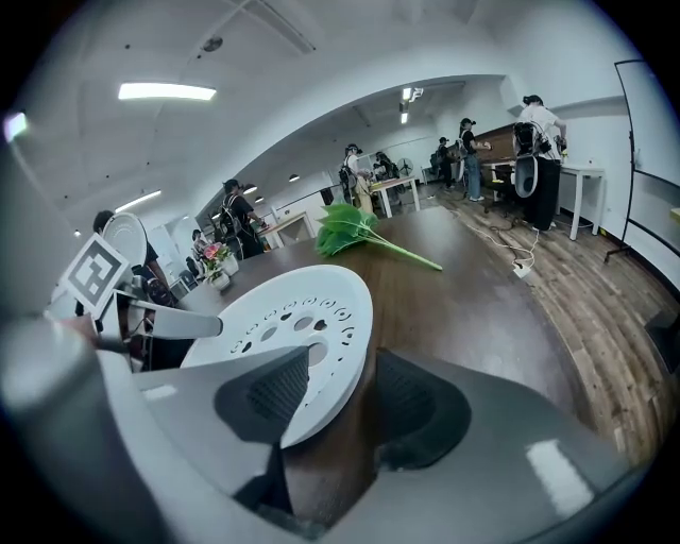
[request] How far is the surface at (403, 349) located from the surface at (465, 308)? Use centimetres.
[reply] 7.0 cm
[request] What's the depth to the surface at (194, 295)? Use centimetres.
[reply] 55.4 cm.
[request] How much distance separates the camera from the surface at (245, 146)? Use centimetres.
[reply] Approximately 242.6 cm.
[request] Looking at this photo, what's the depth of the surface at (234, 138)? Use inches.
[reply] Depth: 92.9 in.
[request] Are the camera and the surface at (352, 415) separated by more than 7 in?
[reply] nope
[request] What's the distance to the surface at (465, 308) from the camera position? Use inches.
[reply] Its depth is about 4.9 in.
